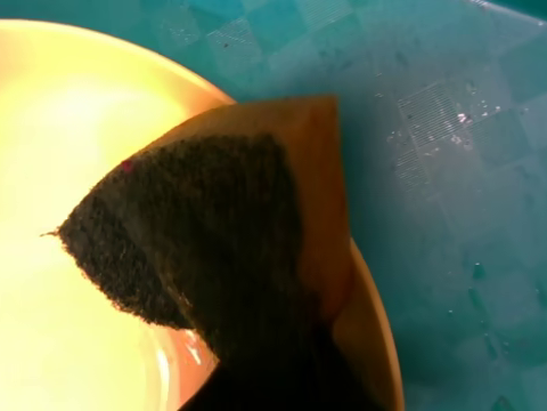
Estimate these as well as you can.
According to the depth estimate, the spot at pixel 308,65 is 3.7 in from the camera.
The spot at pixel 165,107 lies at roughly 3.7 in from the camera.
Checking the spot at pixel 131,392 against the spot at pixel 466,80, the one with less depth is the spot at pixel 466,80.
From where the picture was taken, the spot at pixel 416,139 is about 3.6 in away.
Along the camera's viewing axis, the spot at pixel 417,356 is 3.8 in out.
